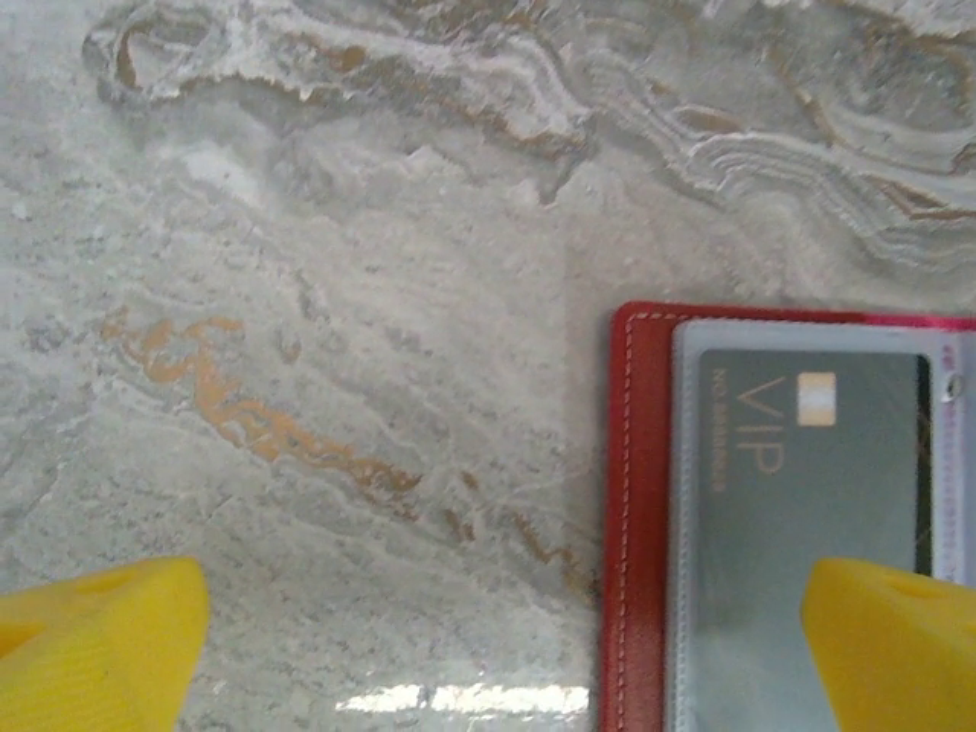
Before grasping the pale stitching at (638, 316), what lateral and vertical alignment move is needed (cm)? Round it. right 3, up 3
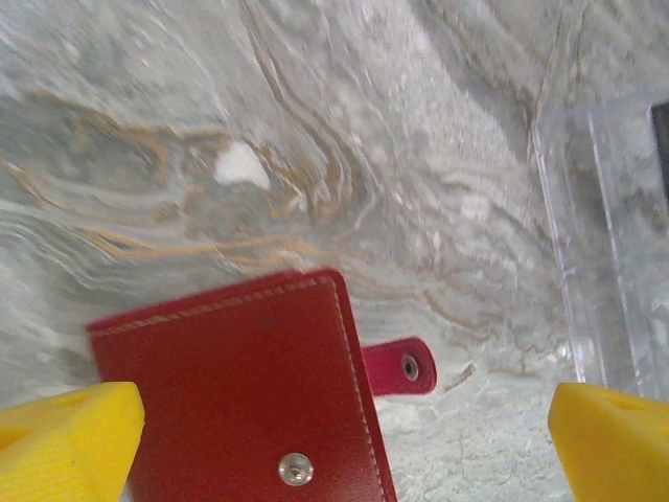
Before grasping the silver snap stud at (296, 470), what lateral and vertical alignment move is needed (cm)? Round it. left 1, down 3
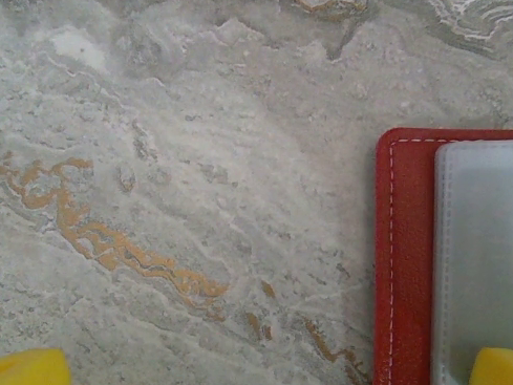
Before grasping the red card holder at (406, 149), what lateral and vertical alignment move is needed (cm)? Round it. right 3, up 4
